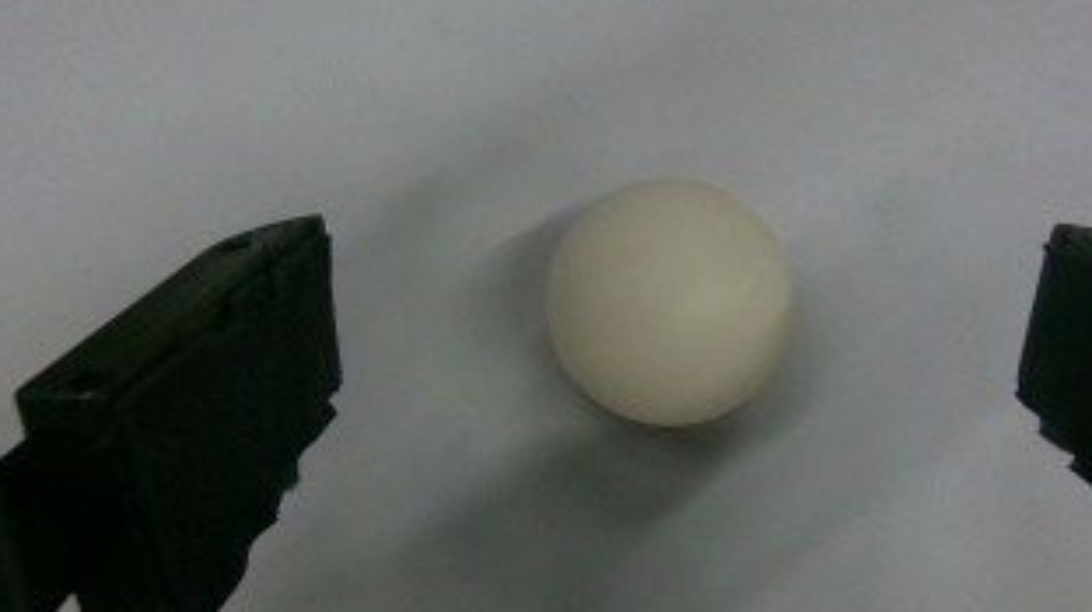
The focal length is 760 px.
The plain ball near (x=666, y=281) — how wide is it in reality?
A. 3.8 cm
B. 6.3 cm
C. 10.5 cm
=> A. 3.8 cm
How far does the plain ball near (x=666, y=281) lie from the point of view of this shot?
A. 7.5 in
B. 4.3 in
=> B. 4.3 in
